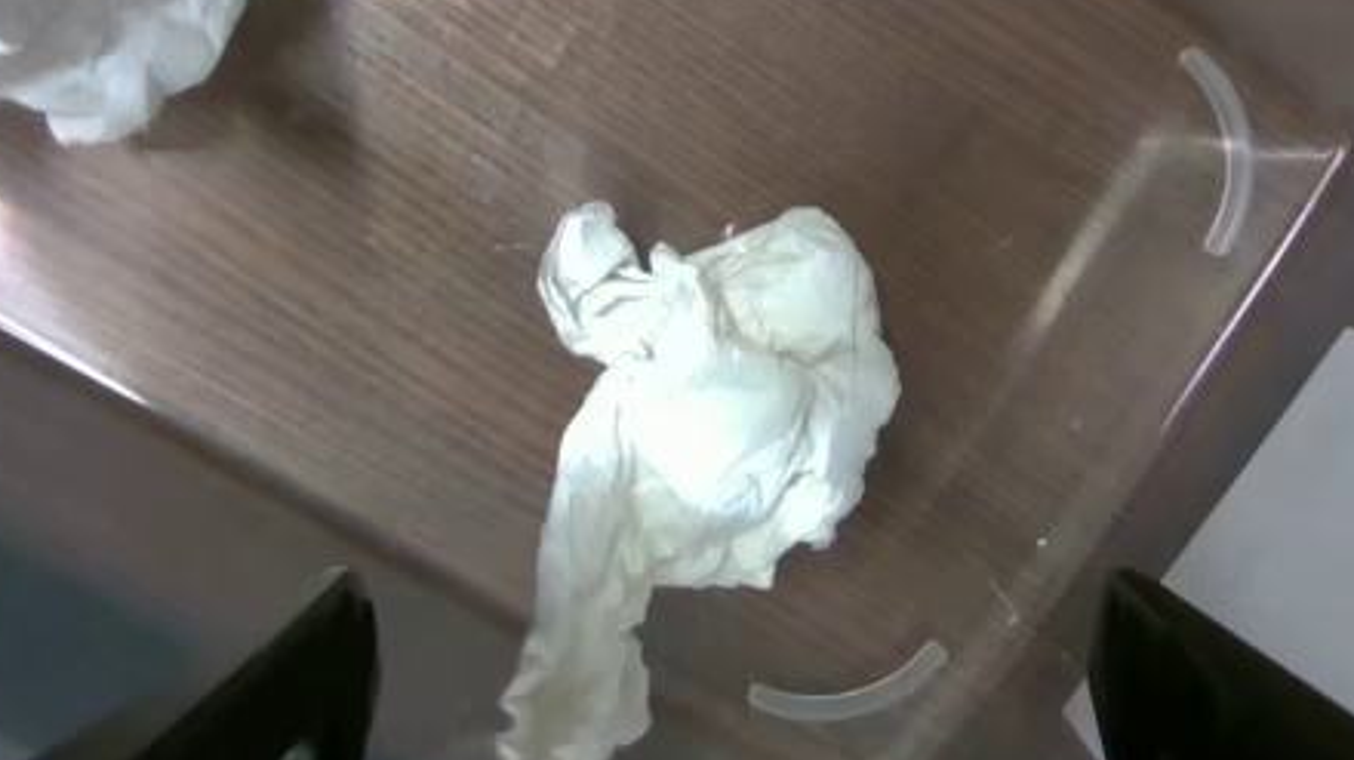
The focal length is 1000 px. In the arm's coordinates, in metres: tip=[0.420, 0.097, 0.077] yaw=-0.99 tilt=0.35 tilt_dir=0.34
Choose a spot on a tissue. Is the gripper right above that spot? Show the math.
Tissue: at (746, 392)
Going straight down, the gripper lands at: (706, 454)
Gap right in the image ≈ 0.006 m
Gap up in the image ≈ 0.009 m
Image right, in the arm's axes = (cos(yaw), sin(yaw)) = (cos(-0.99), sin(-0.99)) = (0.549, -0.836)
Image up, in the arm's axes = (-sin(yaw), cos(yaw)) = (0.836, 0.549)
Move = gap right · image right + gap up · image up = 0.006 · (0.549, -0.836) + 0.009 · (0.836, 0.549) = (0.011, 0.000) m
Goal = tip + move = (0.420, 0.097) + (0.011, 0.000) = (0.431, 0.097) m
Distance to move = √(0.011² + 0.000²) = 0.011 m
Lined up (within 0.02 m)? 0.011 < 0.02, so yes
